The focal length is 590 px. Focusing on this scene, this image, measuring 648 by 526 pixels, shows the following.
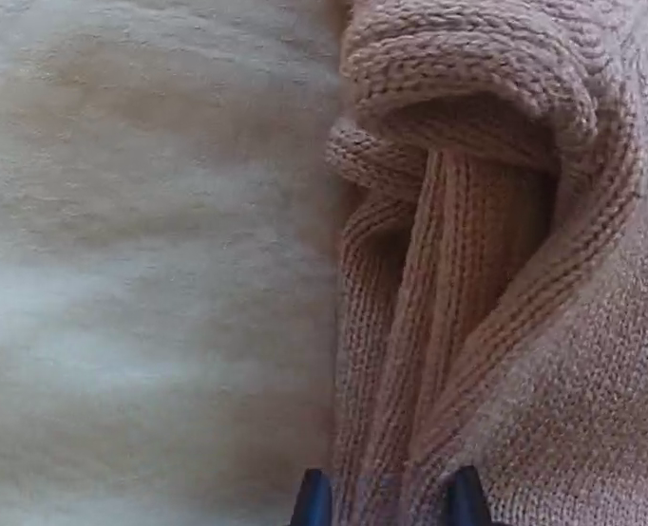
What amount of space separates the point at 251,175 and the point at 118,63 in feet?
0.12

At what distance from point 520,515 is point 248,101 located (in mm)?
105

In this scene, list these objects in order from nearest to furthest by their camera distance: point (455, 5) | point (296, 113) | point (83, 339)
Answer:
1. point (455, 5)
2. point (83, 339)
3. point (296, 113)

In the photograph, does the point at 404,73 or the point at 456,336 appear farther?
the point at 456,336

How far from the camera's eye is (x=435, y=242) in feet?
0.35

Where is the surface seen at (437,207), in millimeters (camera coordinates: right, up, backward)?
(21, 10, -106)

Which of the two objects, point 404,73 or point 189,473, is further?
point 189,473

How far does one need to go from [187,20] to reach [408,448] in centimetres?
10.2

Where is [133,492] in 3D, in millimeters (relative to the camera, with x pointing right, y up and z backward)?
(-38, -42, -102)

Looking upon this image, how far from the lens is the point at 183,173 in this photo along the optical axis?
0.11m

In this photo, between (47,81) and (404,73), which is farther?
(47,81)

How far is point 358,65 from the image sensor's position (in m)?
0.09

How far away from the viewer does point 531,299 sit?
0.10 metres

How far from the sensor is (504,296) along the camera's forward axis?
10.2 cm

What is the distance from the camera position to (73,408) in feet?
0.33

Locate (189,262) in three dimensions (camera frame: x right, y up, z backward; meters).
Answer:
(-0.026, 0.001, -0.112)

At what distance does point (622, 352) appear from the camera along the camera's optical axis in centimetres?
11.1

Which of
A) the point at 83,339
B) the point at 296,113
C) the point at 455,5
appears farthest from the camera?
the point at 296,113

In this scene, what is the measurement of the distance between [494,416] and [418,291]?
0.03m

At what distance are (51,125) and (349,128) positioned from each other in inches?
2.44

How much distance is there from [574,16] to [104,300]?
0.318ft

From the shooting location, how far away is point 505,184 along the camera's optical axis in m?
0.10

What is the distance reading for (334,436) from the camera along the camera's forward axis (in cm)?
11.6
